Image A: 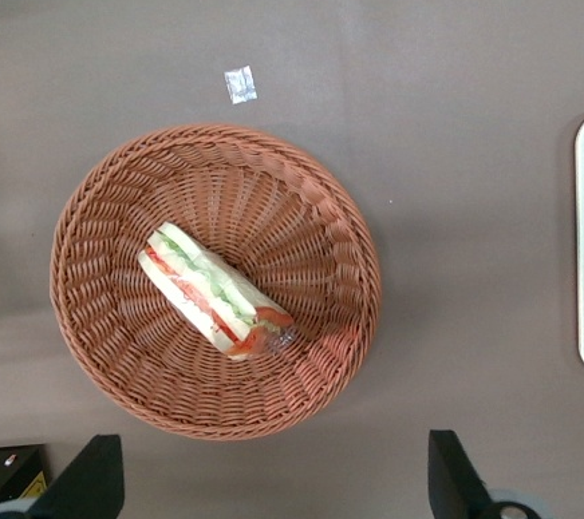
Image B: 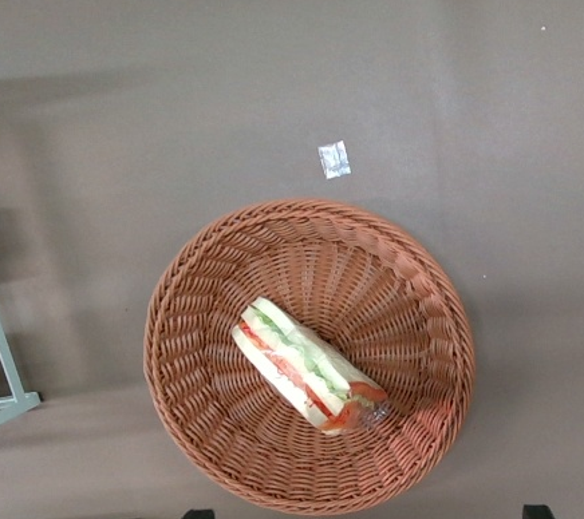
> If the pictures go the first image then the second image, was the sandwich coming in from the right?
no
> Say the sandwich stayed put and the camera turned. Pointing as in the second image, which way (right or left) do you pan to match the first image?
right
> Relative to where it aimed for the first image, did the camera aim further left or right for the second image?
left
